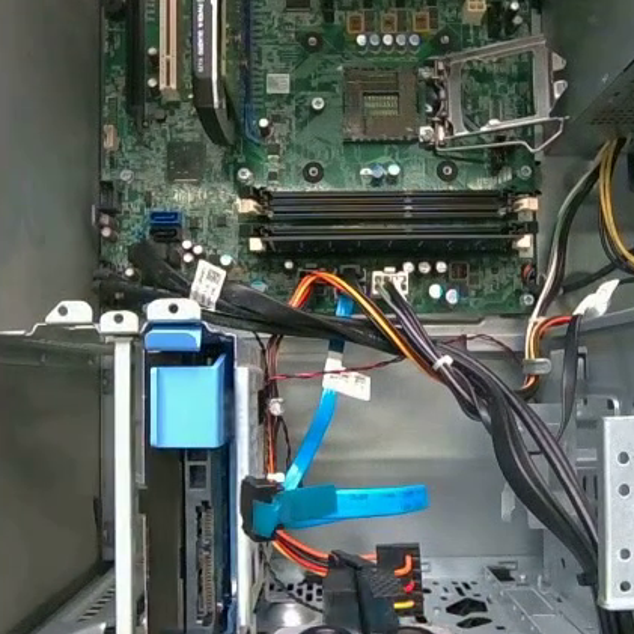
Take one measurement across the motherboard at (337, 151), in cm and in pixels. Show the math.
Actual size ≈ 24.1 cm
Edge pixels: (103, 144), (535, 158)
Size in the image = sqrt((535 - 103)^2 + (158 - 144)^2) = 432 px
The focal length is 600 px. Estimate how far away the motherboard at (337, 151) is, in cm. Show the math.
Depth = focal length * actual size / size in the image = 600 * 24.1 / 432 = 33.5 cm
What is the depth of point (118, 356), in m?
0.20
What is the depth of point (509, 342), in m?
0.34
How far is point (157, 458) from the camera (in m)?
0.20
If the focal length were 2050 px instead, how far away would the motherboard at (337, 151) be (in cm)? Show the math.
Depth = focal length * actual size / size in the image = 2050 * 24.1 / 432 = 114.4 cm
